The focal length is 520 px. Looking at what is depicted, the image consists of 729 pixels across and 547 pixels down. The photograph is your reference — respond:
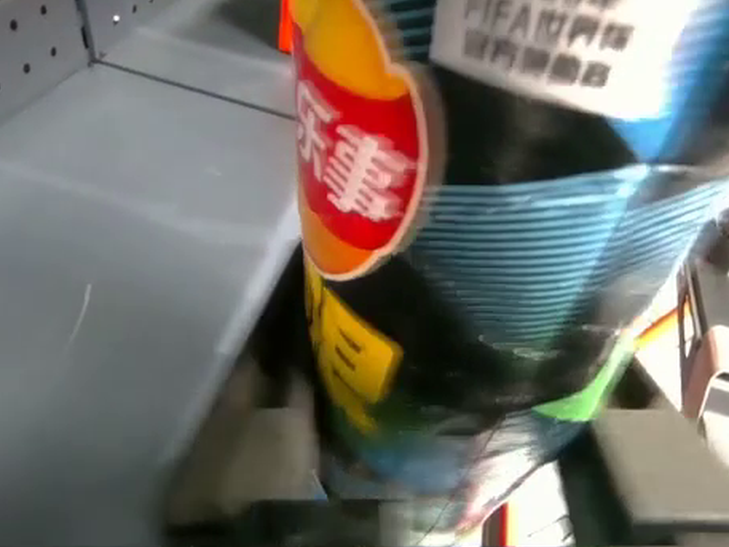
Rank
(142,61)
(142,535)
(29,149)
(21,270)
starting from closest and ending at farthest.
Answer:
1. (142,535)
2. (21,270)
3. (29,149)
4. (142,61)

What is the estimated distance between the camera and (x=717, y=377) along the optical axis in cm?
42.3

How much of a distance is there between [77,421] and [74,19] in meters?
0.277

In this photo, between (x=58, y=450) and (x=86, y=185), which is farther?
(x=86, y=185)

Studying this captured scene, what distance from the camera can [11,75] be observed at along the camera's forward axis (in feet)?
0.971

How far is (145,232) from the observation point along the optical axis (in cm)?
24.5

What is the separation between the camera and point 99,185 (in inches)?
10.34

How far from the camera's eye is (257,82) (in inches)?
14.54

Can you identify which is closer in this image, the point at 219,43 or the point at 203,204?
the point at 203,204

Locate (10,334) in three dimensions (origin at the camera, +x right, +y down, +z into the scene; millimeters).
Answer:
(-131, 23, 195)

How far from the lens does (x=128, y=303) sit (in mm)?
215

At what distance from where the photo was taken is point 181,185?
0.274 meters

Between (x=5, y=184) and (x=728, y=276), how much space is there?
608 mm

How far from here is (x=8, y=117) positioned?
29.8cm

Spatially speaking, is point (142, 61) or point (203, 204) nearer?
point (203, 204)

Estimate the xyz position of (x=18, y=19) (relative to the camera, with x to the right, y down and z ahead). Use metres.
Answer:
(-0.192, -0.141, 0.292)

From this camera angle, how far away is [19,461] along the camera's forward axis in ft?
0.541

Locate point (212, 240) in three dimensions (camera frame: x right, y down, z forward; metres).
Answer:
(-0.072, -0.016, 0.251)

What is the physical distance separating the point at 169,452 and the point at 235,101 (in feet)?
0.802

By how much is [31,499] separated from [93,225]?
12.5cm

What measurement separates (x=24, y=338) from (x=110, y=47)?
0.857ft

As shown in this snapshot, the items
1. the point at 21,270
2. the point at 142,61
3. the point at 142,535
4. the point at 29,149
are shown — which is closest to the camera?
the point at 142,535
